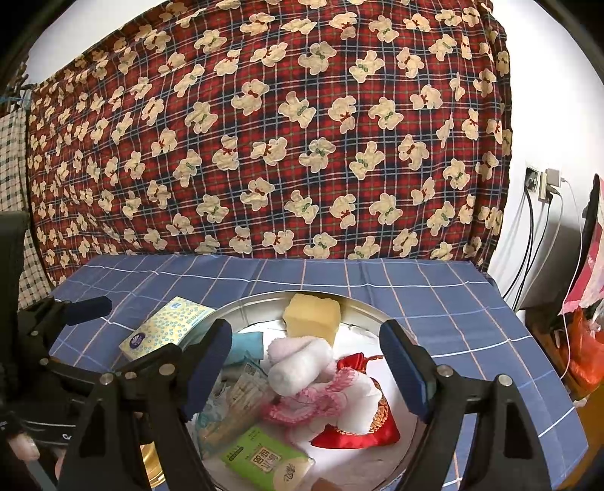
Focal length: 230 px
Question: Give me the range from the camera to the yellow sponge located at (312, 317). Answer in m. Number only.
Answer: 0.275

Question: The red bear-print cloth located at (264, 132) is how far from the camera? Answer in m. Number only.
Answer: 0.406

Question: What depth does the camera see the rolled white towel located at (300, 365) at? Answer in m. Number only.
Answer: 0.190

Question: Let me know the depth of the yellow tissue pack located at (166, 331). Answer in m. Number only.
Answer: 0.245

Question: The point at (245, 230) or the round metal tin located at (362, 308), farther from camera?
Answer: point at (245, 230)

